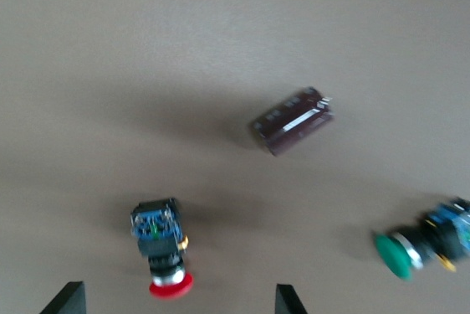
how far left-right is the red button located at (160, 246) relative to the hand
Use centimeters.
Around 2.4 cm left.
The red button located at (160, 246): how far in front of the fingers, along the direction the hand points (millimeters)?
Around 97 mm to go.
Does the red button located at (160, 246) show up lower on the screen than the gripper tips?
No.
